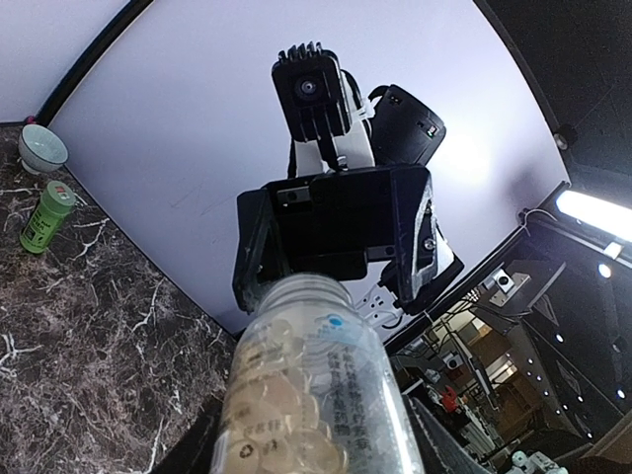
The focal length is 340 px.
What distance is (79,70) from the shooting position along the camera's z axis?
0.575 meters

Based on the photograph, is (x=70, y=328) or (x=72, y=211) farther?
(x=72, y=211)

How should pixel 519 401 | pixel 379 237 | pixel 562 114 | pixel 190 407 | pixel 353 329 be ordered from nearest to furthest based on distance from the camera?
pixel 353 329
pixel 379 237
pixel 190 407
pixel 562 114
pixel 519 401

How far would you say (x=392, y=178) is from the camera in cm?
18.2

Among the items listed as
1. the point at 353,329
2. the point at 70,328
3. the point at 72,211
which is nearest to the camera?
the point at 353,329

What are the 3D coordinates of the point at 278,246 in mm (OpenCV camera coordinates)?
(-17, 5, 206)

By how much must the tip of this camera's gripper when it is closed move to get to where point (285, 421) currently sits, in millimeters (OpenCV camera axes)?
(-7, -18, -31)

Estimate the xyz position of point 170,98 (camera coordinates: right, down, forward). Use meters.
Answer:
(-0.290, -0.297, 0.637)

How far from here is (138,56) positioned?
1.980 feet

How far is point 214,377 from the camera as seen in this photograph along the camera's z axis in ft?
1.893

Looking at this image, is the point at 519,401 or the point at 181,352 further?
the point at 519,401

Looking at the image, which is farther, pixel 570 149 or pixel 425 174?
pixel 570 149

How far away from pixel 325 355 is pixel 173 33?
29.80 inches

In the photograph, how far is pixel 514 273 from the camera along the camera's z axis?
30.54 inches

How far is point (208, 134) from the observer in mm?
668

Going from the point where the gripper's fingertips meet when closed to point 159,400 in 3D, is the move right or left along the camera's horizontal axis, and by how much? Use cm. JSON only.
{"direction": "left", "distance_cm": 22.0}

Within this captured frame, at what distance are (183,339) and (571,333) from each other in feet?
17.958

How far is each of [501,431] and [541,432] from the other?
8.686ft

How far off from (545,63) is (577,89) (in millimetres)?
399

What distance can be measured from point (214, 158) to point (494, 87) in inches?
26.00

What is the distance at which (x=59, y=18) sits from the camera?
40.9 centimetres

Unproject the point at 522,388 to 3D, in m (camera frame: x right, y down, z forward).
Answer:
(3.668, 2.553, 4.576)

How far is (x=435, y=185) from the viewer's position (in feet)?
2.378

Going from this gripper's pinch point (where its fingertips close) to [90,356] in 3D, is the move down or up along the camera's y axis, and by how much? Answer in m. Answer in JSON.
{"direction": "down", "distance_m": 0.107}

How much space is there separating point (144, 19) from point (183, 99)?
0.223m

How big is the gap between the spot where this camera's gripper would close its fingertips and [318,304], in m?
0.035

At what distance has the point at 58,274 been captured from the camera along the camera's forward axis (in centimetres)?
41.8
